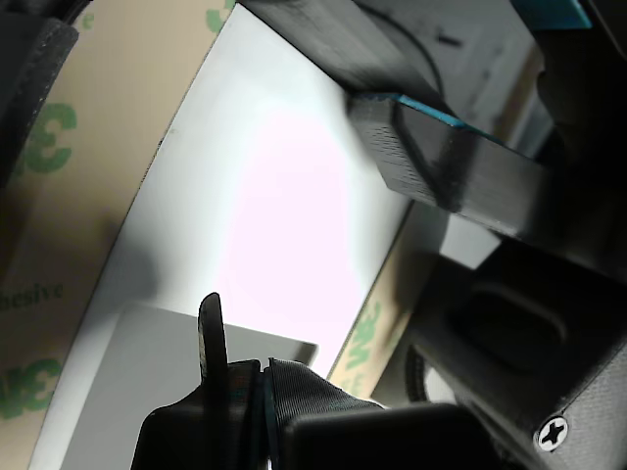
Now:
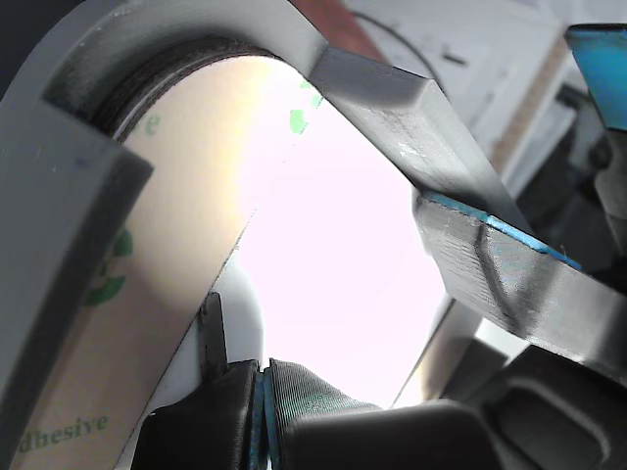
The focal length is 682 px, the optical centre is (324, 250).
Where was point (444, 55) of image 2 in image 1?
[438, 37]
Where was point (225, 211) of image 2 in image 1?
[157, 97]
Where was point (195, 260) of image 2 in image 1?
[133, 139]
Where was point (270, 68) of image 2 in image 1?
out of view
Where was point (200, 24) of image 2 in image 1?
out of view
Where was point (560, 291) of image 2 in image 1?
[483, 165]
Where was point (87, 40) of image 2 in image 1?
out of view
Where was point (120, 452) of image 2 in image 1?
[78, 326]
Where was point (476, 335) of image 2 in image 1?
[442, 251]
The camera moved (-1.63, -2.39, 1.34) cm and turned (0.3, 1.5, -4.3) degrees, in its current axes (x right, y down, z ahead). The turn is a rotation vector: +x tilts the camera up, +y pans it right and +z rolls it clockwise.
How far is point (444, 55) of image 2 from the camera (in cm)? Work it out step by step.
Same point in image 1: (438, 37)
Lens distortion: too large to triangulate
Estimated depth ≈ 178.0 cm
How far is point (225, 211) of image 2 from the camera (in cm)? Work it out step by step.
Same point in image 1: (157, 97)
Lens distortion: too large to triangulate
Estimated depth ≈ 10.4 cm
